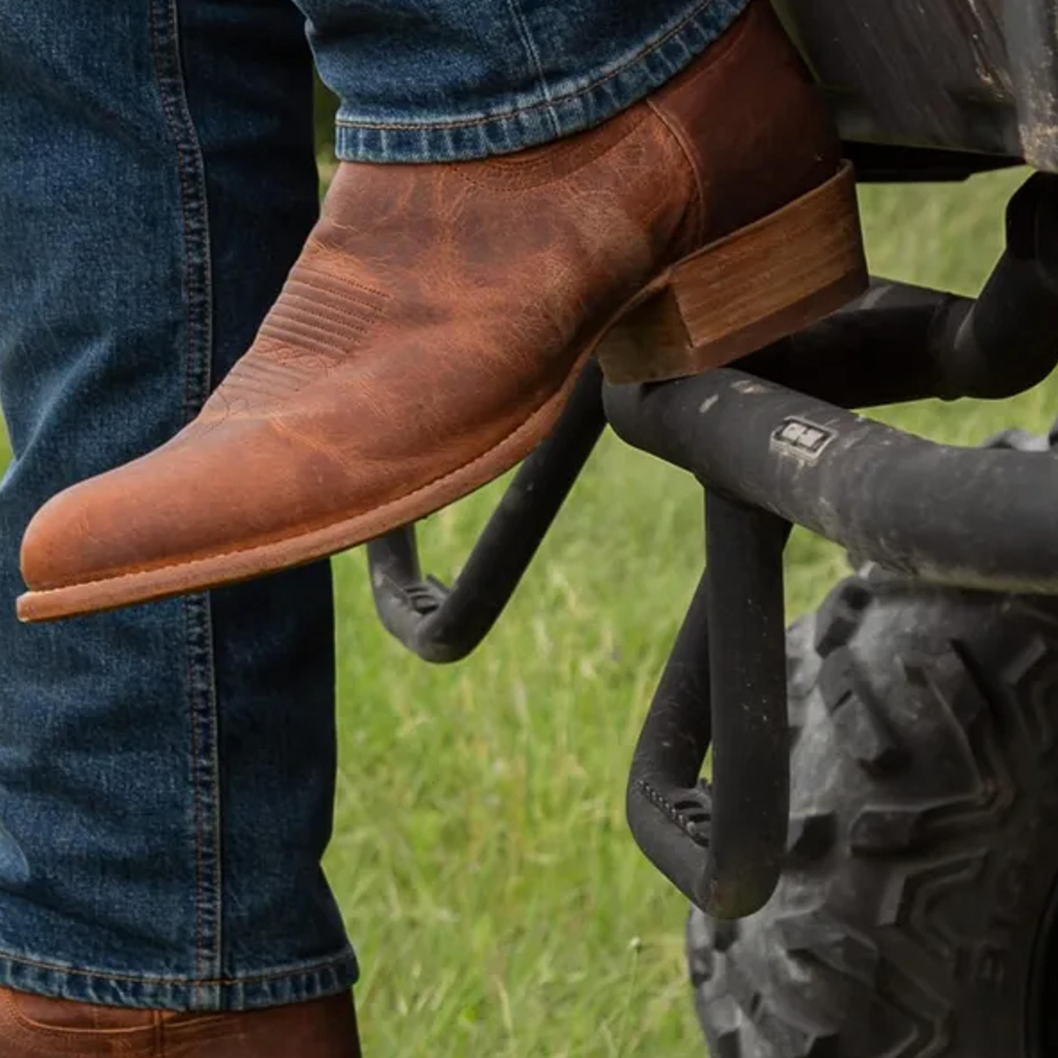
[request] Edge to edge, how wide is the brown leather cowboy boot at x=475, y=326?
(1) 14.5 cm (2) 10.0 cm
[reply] 2
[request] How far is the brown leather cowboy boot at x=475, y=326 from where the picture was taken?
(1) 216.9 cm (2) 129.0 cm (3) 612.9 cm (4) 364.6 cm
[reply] 2
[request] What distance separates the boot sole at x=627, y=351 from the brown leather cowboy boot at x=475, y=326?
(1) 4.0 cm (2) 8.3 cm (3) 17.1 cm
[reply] 2
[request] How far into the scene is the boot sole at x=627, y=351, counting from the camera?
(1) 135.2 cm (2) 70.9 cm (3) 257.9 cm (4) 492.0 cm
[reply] 1
